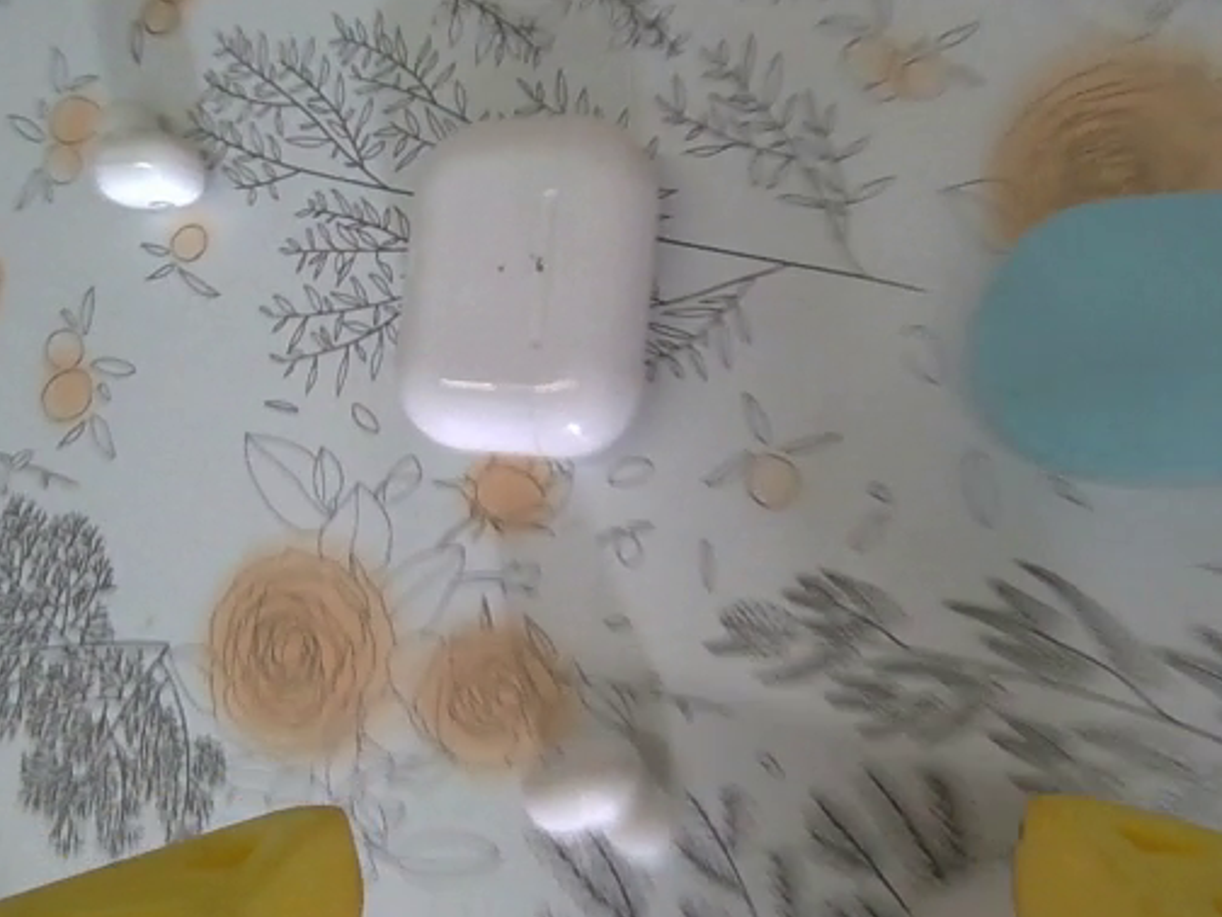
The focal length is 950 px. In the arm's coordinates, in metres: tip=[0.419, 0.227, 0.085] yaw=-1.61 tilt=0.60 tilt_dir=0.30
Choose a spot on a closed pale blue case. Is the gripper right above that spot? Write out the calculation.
Closed pale blue case: pixel (1196, 333)
Going straight down, the gripper lands at: (775, 745)
Error right in the image ≈ 0.065 m
Error up in the image ≈ 0.061 m
Image right, in the arm's axes = (cos(yaw), sin(yaw)) = (cos(-1.61), sin(-1.61)) = (-0.039, -0.999)
Image up, in the arm's axes = (-sin(yaw), cos(yaw)) = (0.999, -0.039)
Move = error right · image right + error up · image up = 0.065 · (-0.039, -0.999) + 0.061 · (0.999, -0.039) = (0.058, -0.067) m
New position = tip + move = (0.419, 0.227) + (0.058, -0.067) = (0.477, 0.160) m
Length of the move = √(0.058² + (-0.067)²) = 0.089 m
Lined up (within 0.02 m)? 0.089 ≥ 0.02, so no
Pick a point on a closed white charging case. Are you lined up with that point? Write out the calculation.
Closed white charging case: pixel (529, 285)
Going straight down, the gripper lands at: (775, 745)
Error right in the image ≈ -0.035 m
Error up in the image ≈ 0.077 m
Image right, in the arm's axes = (cos(yaw), sin(yaw)) = (cos(-1.61), sin(-1.61)) = (-0.039, -0.999)
Image up, in the arm's axes = (-sin(yaw), cos(yaw)) = (0.999, -0.039)
Move = error right · image right + error up · image up = -0.035 · (-0.039, -0.999) + 0.077 · (0.999, -0.039) = (0.078, 0.032) m
New position = tip + move = (0.419, 0.227) + (0.078, 0.032) = (0.497, 0.259) m
Length of the move = √(0.078² + 0.032²) = 0.084 m
Lined up (within 0.02 m)? 0.084 ≥ 0.02, so no
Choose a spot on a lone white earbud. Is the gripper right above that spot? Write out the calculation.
Lone white earbud: pixel (149, 168)
Going straight down, the gripper lands at: (775, 745)
Error right in the image ≈ -0.119 m
Error up in the image ≈ 0.111 m
Image right, in the arm's axes = (cos(yaw), sin(yaw)) = (cos(-1.61), sin(-1.61)) = (-0.039, -0.999)
Image up, in the arm's axes = (-sin(yaw), cos(yaw)) = (0.999, -0.039)
Move = error right · image right + error up · image up = -0.119 · (-0.039, -0.999) + 0.111 · (0.999, -0.039) = (0.116, 0.115) m
New position = tip + move = (0.419, 0.227) + (0.116, 0.115) = (0.535, 0.342) m
Length of the move = √(0.116² + 0.115²) = 0.163 m
Lined up (within 0.02 m)? 0.163 ≥ 0.02, so no
